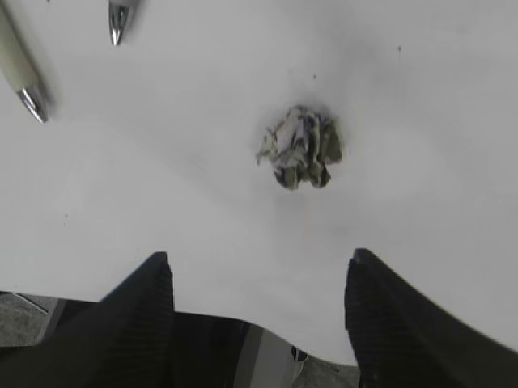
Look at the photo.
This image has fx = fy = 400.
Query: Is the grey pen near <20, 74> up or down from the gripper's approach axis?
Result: In the gripper's frame, the vertical direction toward the grey pen near <20, 74> is up.
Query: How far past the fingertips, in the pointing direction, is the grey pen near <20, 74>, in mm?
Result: Approximately 79 mm.
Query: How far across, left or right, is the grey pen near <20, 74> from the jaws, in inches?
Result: 3.9 in left to line up with the grey pen near <20, 74>.
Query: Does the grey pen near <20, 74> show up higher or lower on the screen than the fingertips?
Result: In the camera image, the grey pen near <20, 74> appears higher than the fingertips.
